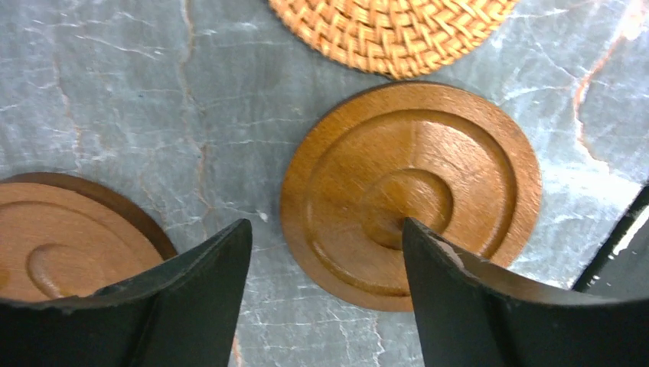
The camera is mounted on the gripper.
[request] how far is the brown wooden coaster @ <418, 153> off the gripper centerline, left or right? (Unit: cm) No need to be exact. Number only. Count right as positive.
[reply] +4
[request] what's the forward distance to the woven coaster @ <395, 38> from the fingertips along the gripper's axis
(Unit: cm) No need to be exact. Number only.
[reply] 3
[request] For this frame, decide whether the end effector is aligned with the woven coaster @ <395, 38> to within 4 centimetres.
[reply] No.
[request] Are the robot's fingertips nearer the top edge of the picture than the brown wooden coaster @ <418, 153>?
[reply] No.
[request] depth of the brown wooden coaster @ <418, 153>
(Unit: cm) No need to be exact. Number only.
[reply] 13
